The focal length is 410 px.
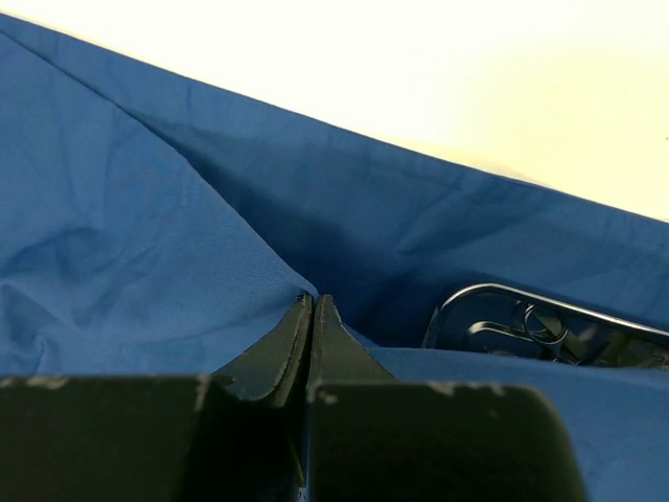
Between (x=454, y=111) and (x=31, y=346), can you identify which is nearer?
(x=454, y=111)

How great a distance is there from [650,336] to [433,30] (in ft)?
0.785

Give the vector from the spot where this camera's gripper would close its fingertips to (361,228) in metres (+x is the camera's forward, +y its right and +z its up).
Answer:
(0.126, 0.024, 0.035)

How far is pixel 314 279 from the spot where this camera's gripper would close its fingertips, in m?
0.136

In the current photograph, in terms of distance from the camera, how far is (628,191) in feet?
0.844

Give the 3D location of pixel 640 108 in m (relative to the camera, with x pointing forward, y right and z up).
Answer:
(0.250, 0.190, 0.091)

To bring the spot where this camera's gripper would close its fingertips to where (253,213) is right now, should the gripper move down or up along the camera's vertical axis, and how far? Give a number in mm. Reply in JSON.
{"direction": "up", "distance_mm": 46}

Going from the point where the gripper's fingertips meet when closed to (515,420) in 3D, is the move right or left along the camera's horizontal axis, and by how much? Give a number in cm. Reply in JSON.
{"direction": "right", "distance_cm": 1.9}

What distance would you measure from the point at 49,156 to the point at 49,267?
0.256 ft

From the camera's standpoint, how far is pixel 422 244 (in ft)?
0.896

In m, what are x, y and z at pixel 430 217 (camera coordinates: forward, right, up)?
(0.270, 0.064, 0.025)

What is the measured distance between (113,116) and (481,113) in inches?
9.52

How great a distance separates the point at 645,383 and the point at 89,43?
41.3 cm

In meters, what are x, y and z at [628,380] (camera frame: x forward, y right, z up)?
(0.239, 0.175, -0.073)

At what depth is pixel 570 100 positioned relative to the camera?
253 mm

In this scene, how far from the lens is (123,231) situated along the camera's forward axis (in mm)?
276

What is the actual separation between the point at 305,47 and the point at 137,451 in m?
0.276

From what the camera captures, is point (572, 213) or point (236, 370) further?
point (572, 213)

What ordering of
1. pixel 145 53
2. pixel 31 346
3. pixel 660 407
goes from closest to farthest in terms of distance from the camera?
pixel 660 407 → pixel 145 53 → pixel 31 346

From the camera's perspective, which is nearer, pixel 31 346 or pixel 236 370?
pixel 236 370

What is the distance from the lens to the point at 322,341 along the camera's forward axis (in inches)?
3.82

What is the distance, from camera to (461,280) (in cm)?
27.5

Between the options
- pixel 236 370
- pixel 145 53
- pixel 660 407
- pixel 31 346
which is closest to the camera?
pixel 236 370

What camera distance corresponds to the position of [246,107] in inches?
10.67

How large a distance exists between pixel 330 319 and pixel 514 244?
0.197 meters

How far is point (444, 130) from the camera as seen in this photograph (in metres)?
0.262

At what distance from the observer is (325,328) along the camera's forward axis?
0.105 m
